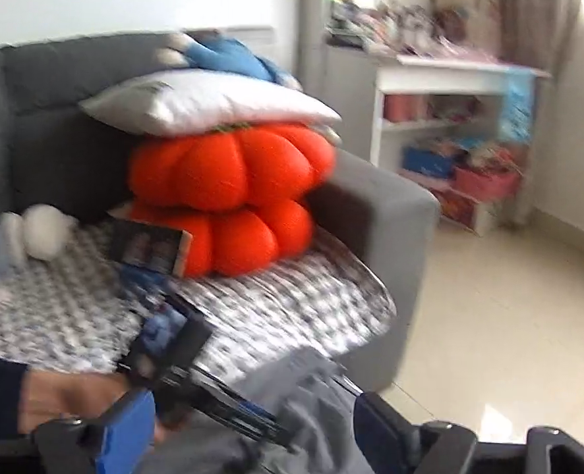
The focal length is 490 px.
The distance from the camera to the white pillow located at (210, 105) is 81 cm.
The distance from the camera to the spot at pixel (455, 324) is 146 cm.
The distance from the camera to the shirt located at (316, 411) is 57 cm.
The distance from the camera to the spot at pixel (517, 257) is 186 cm.
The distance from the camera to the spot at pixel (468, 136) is 206 cm.
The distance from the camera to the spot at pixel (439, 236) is 201 cm.
